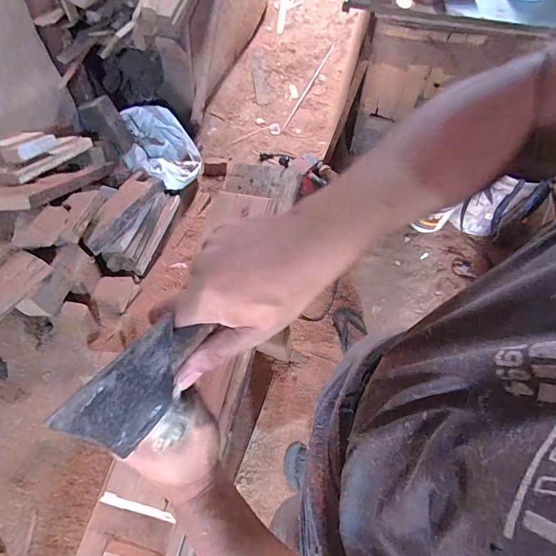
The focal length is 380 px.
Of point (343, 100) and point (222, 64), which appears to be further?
point (222, 64)

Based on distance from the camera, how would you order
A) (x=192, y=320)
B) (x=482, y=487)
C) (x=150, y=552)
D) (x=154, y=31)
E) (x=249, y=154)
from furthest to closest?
(x=249, y=154) → (x=154, y=31) → (x=150, y=552) → (x=192, y=320) → (x=482, y=487)

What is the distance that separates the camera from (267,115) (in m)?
2.06

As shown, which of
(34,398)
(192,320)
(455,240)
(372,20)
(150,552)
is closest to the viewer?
(192,320)

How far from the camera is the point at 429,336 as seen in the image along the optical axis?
304mm

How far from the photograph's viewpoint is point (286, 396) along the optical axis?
121.1cm

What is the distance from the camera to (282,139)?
196.6 centimetres

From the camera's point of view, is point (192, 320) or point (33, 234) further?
point (33, 234)

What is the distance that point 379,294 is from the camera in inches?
58.18

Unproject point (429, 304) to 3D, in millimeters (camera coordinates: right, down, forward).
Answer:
(587, 103, 1474)

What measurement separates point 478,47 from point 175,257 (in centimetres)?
124.3

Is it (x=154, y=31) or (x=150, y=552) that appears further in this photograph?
(x=154, y=31)

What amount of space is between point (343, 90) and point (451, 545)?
1593 millimetres

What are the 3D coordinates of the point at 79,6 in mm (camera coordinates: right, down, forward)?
(-677, -925, 1296)

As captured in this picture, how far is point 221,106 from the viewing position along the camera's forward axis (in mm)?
1992

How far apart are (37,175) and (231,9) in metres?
1.39

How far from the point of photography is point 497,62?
120.4 centimetres

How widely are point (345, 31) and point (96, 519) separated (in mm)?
2527

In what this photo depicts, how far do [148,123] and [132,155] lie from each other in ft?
0.46

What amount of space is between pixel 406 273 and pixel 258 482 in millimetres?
929

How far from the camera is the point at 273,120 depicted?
204.6cm

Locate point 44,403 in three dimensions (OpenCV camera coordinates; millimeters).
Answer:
(-632, 341, 1030)

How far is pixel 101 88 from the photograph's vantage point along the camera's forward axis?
161.0 cm
